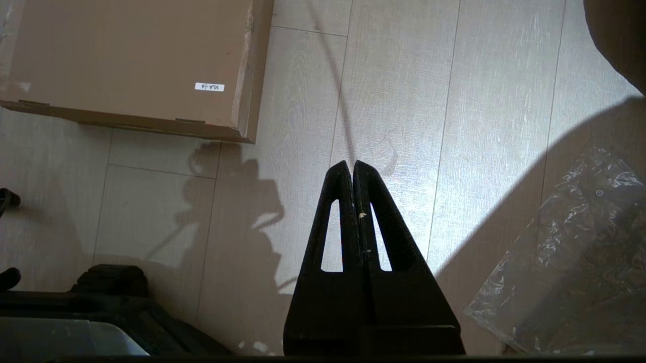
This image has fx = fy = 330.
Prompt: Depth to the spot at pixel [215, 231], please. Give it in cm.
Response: 57.5 cm

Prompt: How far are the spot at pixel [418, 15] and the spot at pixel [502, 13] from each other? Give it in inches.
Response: 6.1 in

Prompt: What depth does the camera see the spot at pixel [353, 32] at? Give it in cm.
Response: 59.5 cm

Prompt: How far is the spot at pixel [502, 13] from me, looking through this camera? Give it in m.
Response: 0.591 m

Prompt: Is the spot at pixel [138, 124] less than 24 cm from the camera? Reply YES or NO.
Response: NO

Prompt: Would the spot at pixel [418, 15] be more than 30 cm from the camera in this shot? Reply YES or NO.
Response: YES

